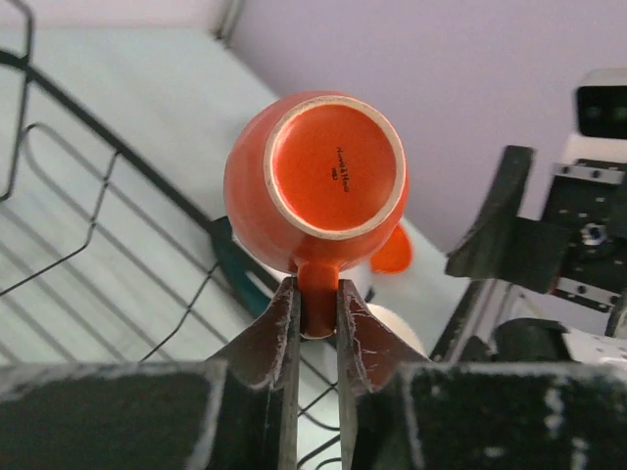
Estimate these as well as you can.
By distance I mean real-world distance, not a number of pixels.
Query: Give me the direct distance from the spot at (74,149) to the spot at (565,171).
Result: approximately 50.2 centimetres
Query: Could you estimate how far the spot at (565,171) is from the camera?
Result: approximately 28.8 centimetres
Query: distance camera the spot at (310,224)
Result: approximately 11.1 centimetres
Query: How far is the spot at (490,89) from me, looking through this camera?
Result: approximately 67.7 centimetres
Query: How far off is the spot at (604,225) from whoever took this picture?
Result: approximately 26.4 centimetres
Query: nearer the camera? the spot at (106,120) or the spot at (271,169)
Result: the spot at (271,169)
Query: How far away from the viewer does the spot at (74,149) sit?
Result: approximately 49.5 centimetres
